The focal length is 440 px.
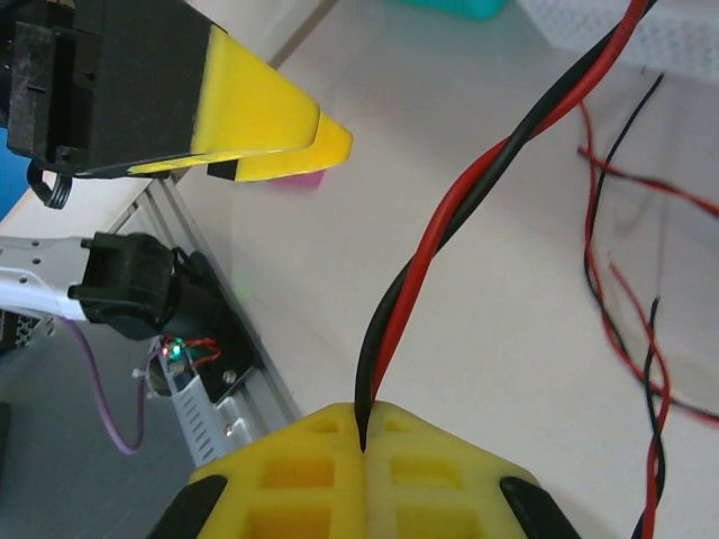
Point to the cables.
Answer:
[449, 213]

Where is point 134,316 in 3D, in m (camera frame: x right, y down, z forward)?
(-0.197, 0.041, 0.389)

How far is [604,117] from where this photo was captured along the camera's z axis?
1.172 feet

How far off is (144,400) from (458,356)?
384mm

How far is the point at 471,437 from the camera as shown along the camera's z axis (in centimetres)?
31.9

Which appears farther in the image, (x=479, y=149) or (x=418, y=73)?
(x=418, y=73)

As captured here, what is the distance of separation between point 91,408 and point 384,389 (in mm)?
414

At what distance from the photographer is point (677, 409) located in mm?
265

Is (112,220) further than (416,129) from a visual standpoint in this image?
Yes

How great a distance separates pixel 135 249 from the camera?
15.76 inches

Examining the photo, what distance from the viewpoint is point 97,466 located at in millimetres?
511

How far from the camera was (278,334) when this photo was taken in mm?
448

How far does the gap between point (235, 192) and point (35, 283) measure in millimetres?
268

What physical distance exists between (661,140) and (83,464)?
0.676 meters

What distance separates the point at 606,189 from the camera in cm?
33.5

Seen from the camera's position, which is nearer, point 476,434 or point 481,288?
point 476,434

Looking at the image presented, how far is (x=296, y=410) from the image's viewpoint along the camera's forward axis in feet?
1.322

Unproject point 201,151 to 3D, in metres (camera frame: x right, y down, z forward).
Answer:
(-0.044, -0.034, 0.125)
